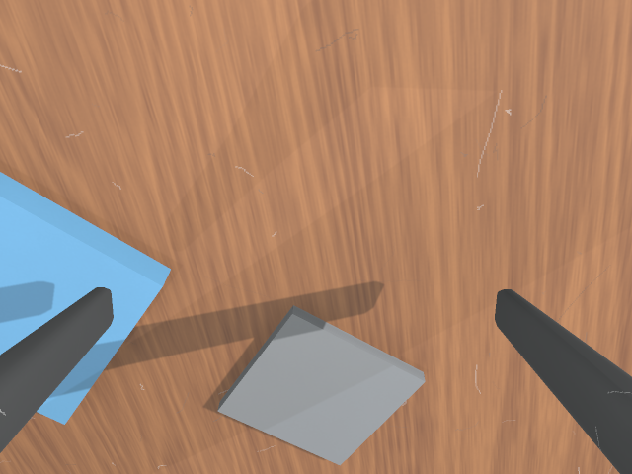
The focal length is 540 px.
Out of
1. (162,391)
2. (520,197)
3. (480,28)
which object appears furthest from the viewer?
(162,391)

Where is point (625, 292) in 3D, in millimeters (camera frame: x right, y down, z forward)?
(94, 17, 164)

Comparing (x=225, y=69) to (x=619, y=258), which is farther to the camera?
(x=619, y=258)

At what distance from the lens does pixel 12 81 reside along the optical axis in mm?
138

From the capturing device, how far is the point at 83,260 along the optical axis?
15.3 centimetres

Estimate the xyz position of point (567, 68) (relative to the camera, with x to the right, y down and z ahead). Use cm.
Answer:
(6.1, -4.1, 13.2)

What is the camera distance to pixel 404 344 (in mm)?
177

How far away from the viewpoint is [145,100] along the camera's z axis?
13.9 cm

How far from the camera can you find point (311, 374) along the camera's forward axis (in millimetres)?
179

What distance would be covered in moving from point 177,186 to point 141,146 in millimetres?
14

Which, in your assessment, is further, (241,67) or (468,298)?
(468,298)

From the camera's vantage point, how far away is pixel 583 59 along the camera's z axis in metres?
0.13

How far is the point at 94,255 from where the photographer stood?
15.2 cm

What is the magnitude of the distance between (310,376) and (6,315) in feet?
0.32

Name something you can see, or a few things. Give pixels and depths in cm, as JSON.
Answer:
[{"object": "tile", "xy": [319, 387], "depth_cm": 18.2}]

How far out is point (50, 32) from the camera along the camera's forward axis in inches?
5.17

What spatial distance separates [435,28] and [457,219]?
0.05 metres

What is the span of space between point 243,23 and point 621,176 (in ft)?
0.35
